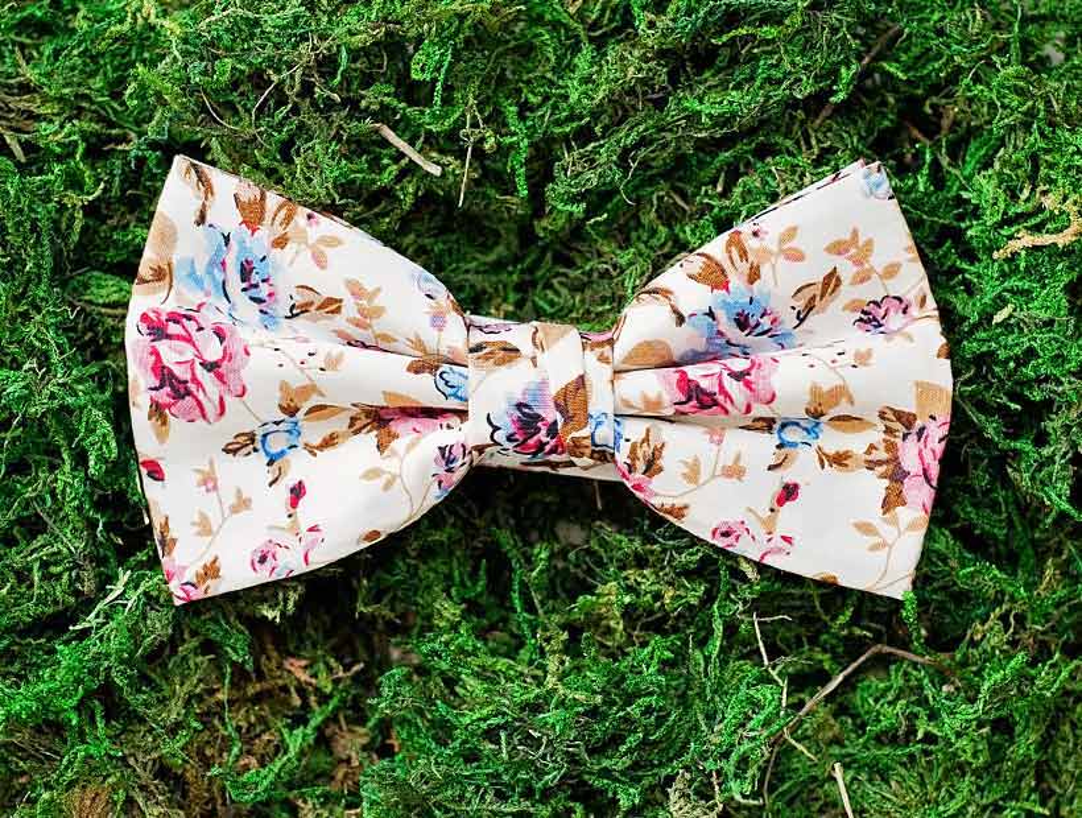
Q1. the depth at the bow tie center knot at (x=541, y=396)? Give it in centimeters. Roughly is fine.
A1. 28 centimeters.

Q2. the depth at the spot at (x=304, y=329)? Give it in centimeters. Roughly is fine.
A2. 29 centimeters.

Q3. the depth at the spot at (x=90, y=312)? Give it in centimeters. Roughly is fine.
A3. 30 centimeters.

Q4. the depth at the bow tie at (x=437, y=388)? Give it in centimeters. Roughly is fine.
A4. 29 centimeters.

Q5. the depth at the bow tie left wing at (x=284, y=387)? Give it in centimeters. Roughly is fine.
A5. 29 centimeters.

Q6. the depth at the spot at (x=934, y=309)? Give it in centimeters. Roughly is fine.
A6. 30 centimeters.

